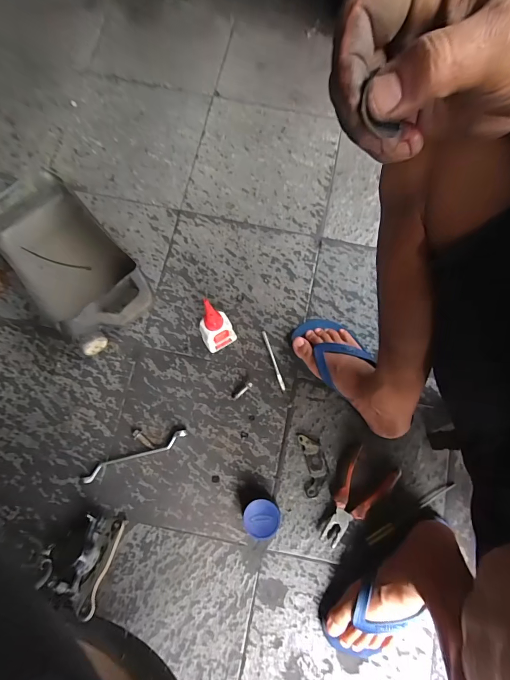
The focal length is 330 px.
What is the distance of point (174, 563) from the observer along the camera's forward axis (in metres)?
0.542

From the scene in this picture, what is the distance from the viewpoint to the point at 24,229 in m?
0.715

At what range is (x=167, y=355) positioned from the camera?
63.9 cm

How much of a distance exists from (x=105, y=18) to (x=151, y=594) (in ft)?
4.379

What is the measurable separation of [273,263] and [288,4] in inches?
27.98

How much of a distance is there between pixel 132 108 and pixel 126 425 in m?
0.720

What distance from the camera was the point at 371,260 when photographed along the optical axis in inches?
27.24

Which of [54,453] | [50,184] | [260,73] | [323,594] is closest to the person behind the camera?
[323,594]

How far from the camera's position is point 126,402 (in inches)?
24.22

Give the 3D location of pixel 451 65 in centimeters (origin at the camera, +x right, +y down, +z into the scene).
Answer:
(8.3, -11.5, 14.8)

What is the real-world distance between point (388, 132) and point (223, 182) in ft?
2.089

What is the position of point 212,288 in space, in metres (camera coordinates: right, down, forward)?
(-0.085, -0.100, 0.677)

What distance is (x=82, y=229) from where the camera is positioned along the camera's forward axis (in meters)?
0.711

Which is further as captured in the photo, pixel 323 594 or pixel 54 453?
pixel 54 453

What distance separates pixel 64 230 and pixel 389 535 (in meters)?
0.856

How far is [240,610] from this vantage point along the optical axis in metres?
0.523

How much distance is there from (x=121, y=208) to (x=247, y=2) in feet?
2.204

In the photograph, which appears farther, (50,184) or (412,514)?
(50,184)

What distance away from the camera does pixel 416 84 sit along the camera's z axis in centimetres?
15.5

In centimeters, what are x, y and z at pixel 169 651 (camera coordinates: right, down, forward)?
(-13.8, 50.0, 50.6)

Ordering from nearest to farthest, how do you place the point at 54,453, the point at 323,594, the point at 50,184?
the point at 323,594 → the point at 54,453 → the point at 50,184

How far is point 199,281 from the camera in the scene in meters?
0.683

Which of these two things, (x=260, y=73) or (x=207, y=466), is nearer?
(x=207, y=466)
